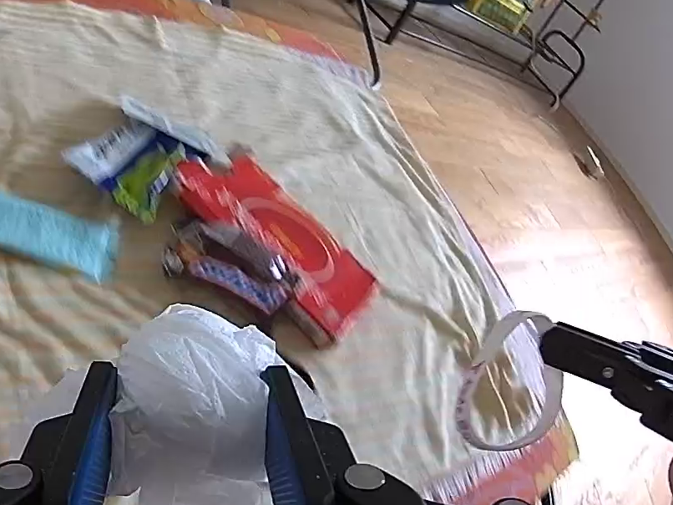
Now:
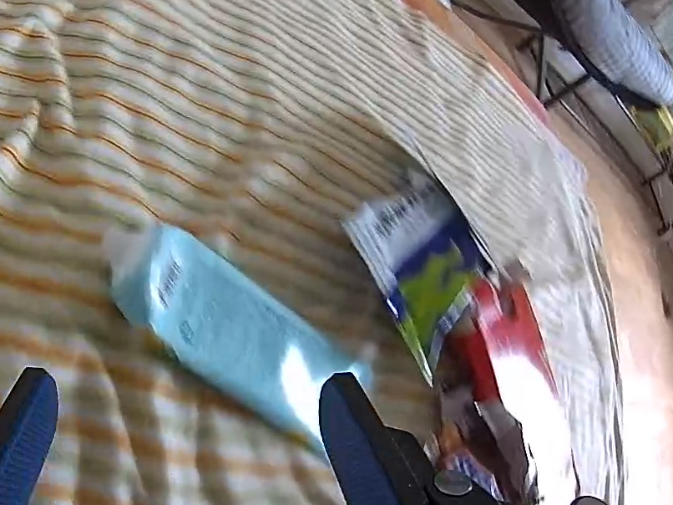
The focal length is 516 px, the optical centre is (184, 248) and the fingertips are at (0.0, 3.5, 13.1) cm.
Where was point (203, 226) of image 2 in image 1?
out of view
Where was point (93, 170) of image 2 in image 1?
out of view
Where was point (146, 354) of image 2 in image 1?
out of view
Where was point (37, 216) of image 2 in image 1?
out of view
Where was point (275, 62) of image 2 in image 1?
[28, 94]
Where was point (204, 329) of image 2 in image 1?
out of view
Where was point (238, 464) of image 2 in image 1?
[36, 289]
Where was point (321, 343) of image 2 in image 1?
[69, 219]
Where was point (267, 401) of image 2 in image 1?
[38, 251]
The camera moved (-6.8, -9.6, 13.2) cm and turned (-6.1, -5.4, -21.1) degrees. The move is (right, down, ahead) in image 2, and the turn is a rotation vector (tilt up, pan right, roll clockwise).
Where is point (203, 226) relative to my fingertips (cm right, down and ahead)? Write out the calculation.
Same point in image 1: out of view, so can't triangulate
Estimated depth ~ 16.5 cm
Right of the camera = (x - centre x) * depth / focal length = (203 - 184) * 16.5 / 516 = 0.6 cm
Down from the camera = (y - centre y) * depth / focal length = (226 - 248) * 16.5 / 516 = -0.7 cm
Offset = (right, down, depth) - fingertips = (0.6, -0.7, 16.5) - (0.0, 3.5, 13.1) = (0.6, -4.2, 3.4) cm
Between the fingers? no
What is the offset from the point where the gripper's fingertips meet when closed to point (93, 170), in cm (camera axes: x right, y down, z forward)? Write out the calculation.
Same point in image 1: out of view, so can't triangulate
Estimated depth ~ 15.5 cm
Right of the camera = (x - centre x) * depth / focal length = (93 - 184) * 15.5 / 516 = -2.7 cm
Down from the camera = (y - centre y) * depth / focal length = (170 - 248) * 15.5 / 516 = -2.3 cm
Offset = (right, down, depth) - fingertips = (-2.7, -2.3, 15.5) - (0.0, 3.5, 13.1) = (-2.7, -5.8, 2.4) cm
Between the fingers? no
